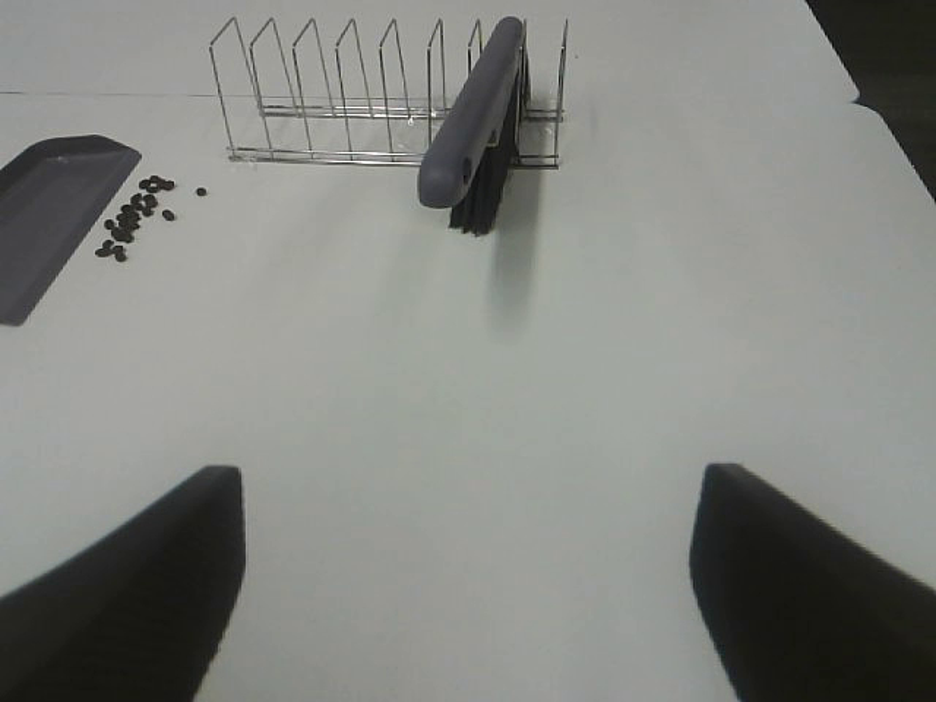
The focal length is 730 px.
the brush located at column 470, row 157 in-plane end effector correction: right: 0.008 m, up: 0.012 m
